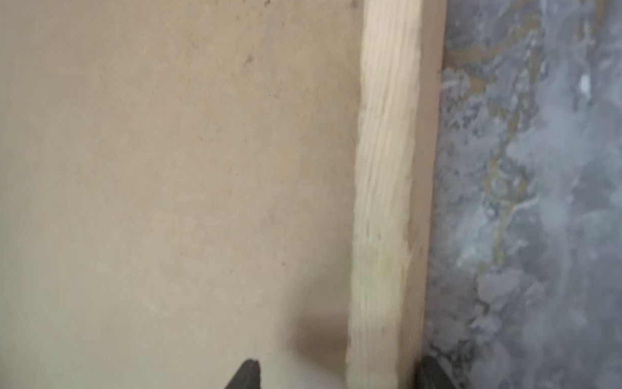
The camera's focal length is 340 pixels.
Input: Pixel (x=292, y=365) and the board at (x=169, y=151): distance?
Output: 0.084 m
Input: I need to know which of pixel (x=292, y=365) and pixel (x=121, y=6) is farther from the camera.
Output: pixel (x=121, y=6)
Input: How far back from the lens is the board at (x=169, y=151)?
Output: 0.132 m
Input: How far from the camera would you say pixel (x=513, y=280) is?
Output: 0.080 m
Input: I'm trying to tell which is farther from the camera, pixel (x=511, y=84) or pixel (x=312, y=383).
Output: pixel (x=312, y=383)
